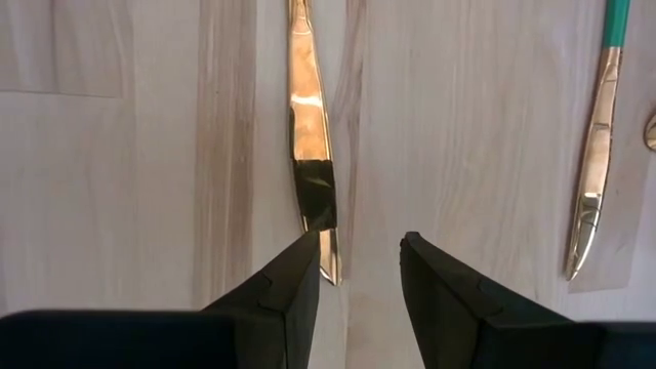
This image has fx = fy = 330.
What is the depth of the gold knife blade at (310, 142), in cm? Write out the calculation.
True size ≈ 1.8 cm
Endpoints: (290, 145), (329, 140)
Size in pixels = sqrt((329 - 290)^2 + (145 - 140)^2) = 39 px
Depth = focal length * true size / size in pixels = 330 * 1.8 / 39 = 15.2 cm
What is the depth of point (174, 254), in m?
0.141
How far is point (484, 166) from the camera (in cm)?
17.2
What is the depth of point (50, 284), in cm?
13.1
